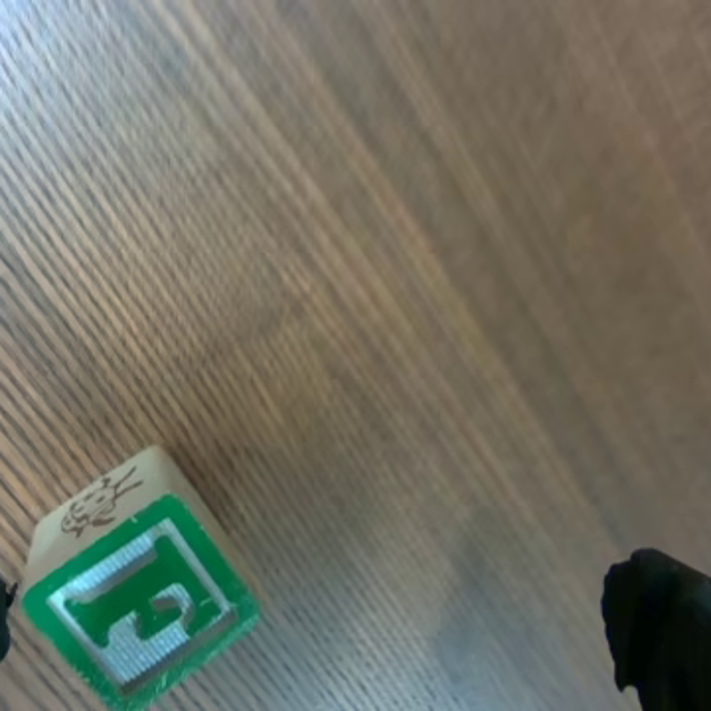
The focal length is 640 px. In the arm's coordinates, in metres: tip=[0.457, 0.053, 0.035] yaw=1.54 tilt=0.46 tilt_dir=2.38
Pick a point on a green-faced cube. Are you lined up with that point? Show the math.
Green-faced cube: pixel (141, 603)
Spot straight below the gripper: (241, 486)
Error right in the image: about -0.023 m
Error up in the image: about -0.007 m
Image right, in the arm's axes = (cos(yaw), sin(yaw)) = (cos(1.54), sin(1.54)) = (0.031, 1.000)
Image up, in the arm's axes = (-sin(yaw), cos(yaw)) = (-1.000, 0.031)
Move = error right * image right + error up * image up = -0.023 * (0.031, 1.000) + (-0.007) * (-1.000, 0.031) = (0.006, -0.023) m
Target = tip + move = (0.457, 0.053) + (0.006, -0.023) = (0.463, 0.030) m
Length of the move = sqrt(0.006^2 + (-0.023)^2) = 0.024 m
Lined up (within 0.02 m)? 0.024 >= 0.02, so no
